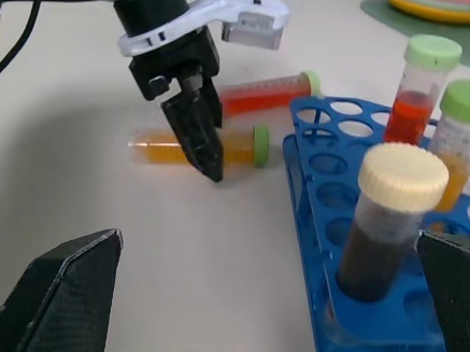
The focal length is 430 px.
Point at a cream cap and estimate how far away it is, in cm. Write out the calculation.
Location: (402, 177)
Edge pixels: (363, 161), (442, 193)
Size in pixels = √((442 - 363)² + (193 - 161)²) = 85 px
True size ≈ 3.2 cm
Depth = focal length × true size / size in pixels = 430 × 3.2 / 85 = 16.2 cm
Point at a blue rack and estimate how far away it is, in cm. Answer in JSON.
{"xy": [390, 329], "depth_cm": 19.2}
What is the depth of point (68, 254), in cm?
7.8
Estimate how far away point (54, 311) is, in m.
0.066
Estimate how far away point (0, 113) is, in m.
0.413
